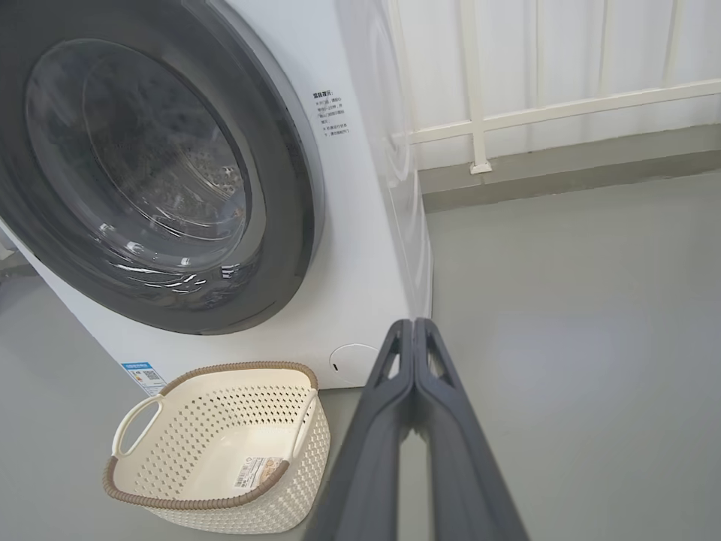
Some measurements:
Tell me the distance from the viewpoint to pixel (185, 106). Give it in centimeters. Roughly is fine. About 45 centimeters.
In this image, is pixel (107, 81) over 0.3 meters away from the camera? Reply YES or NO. YES
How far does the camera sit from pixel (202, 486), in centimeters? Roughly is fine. The camera is 60 centimeters from pixel (202, 486).
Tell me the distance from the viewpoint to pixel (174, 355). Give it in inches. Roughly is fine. I'd estimate 26 inches.
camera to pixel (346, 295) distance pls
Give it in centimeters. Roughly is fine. 52 centimeters from the camera.
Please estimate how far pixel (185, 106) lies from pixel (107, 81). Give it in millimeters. Approximately 106 millimeters.
